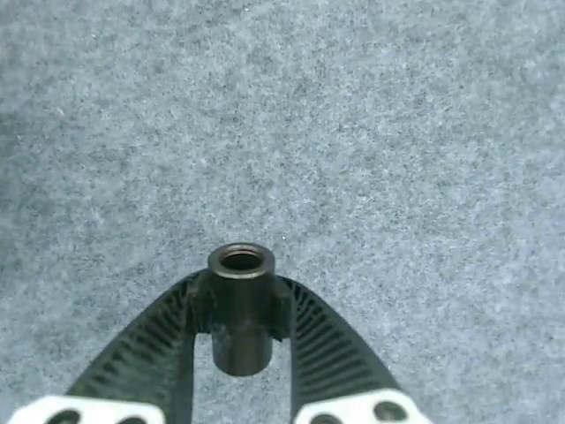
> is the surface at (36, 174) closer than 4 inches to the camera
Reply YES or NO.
NO
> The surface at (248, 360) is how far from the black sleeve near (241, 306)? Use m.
Estimated: 0.020 meters.
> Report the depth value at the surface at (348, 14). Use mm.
I'd say 164 millimeters.
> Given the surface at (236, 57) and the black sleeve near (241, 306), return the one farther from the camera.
The surface at (236, 57) is farther.
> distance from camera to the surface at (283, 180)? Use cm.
Looks like 16.2 centimeters.
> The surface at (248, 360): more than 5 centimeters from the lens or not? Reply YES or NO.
YES
